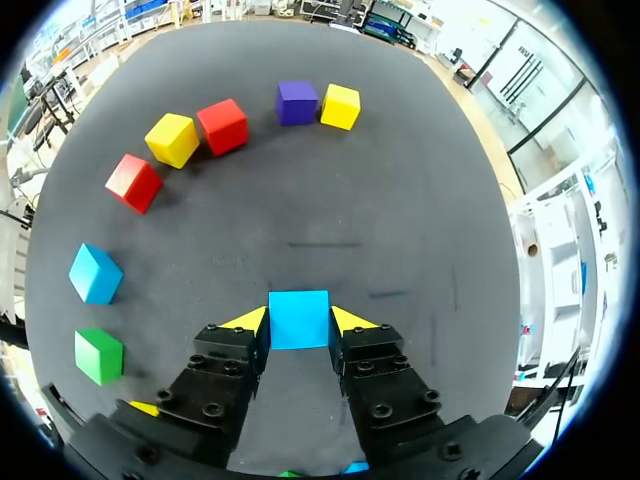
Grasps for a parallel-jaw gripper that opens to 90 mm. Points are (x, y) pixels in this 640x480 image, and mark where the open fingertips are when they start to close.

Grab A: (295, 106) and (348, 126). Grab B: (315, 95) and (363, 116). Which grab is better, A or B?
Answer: B

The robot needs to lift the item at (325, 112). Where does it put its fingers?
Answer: [[319, 97], [333, 127]]

